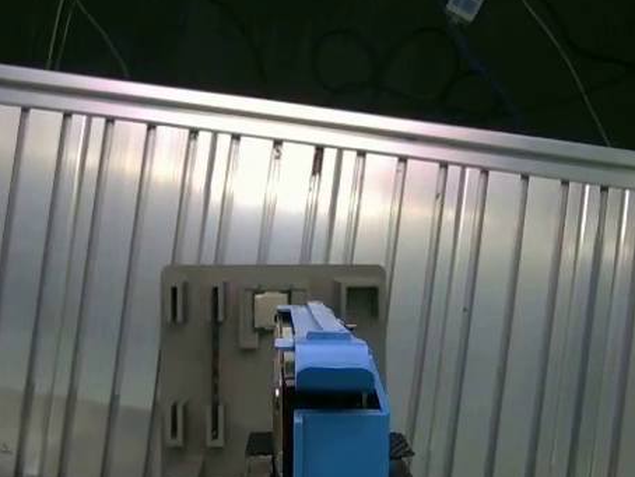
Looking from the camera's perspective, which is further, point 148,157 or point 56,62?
point 56,62

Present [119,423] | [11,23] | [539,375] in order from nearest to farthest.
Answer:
1. [119,423]
2. [539,375]
3. [11,23]

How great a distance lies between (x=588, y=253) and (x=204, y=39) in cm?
109.7

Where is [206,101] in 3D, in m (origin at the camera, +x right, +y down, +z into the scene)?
(-0.104, -0.128, 0.517)

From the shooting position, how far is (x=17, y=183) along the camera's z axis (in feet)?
1.656

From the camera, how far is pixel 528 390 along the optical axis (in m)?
0.536

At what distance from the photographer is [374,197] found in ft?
1.736

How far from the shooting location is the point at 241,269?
0.510 m

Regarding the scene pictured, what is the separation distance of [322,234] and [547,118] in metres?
1.105

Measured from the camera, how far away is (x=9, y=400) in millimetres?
495

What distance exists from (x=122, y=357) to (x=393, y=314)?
0.257m

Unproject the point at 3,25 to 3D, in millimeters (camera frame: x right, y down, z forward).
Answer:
(-775, -526, 1322)

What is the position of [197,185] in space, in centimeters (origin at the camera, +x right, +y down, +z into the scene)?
(-11.2, -5.0, 51.5)

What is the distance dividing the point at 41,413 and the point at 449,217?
1.390 ft

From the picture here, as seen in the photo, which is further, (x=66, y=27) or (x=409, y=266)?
(x=66, y=27)

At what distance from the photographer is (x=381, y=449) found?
0.115m

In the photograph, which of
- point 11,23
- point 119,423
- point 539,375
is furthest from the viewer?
point 11,23

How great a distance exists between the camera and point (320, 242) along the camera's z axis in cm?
52.3

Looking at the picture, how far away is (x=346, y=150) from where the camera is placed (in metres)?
0.528

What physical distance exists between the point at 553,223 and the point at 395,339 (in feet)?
0.618

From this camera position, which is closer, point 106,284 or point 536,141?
point 106,284

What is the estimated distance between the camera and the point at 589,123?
4.692 feet

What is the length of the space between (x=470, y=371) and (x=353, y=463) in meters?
0.447
